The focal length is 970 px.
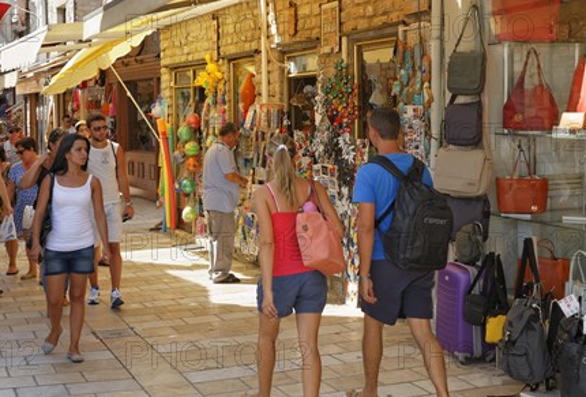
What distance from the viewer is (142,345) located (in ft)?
25.4

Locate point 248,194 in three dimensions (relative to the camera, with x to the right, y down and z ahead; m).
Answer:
(-0.54, -0.05, 11.76)

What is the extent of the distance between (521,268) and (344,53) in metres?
3.60

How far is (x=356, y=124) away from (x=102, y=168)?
8.08 feet

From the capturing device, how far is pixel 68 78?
14.7 meters

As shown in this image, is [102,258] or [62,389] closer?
[62,389]

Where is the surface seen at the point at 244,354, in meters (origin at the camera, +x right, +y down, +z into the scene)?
(-0.37, 1.19, 7.43)

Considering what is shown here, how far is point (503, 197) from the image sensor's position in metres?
7.08

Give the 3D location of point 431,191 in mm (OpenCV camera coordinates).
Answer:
(775, -39, 5465)

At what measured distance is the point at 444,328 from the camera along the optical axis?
7.09m

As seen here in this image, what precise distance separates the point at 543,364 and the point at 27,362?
3.72m

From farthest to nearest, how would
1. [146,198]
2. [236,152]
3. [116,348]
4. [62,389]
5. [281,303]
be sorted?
[146,198], [236,152], [116,348], [62,389], [281,303]

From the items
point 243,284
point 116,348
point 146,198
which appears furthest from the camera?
point 146,198

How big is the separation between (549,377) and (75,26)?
9.04 meters

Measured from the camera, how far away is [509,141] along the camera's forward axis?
734 cm

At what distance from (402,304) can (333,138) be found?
4.29 metres

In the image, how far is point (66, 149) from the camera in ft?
23.7

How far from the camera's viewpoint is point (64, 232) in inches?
280

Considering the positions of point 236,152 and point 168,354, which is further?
point 236,152

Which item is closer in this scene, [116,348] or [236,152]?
[116,348]

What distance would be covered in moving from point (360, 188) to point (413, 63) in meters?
3.03

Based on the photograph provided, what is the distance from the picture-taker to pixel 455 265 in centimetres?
704

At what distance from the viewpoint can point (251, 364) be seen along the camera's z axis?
7082 mm
